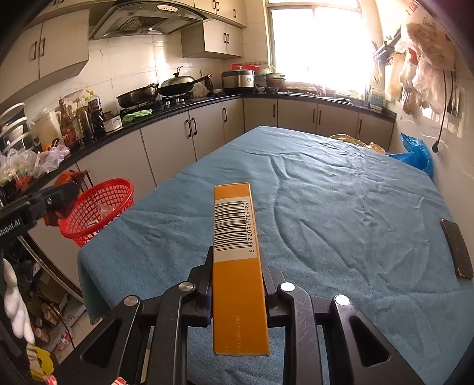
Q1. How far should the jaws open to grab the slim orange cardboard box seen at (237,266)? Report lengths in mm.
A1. 23 mm

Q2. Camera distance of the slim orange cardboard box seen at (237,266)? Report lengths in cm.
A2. 8.2 cm

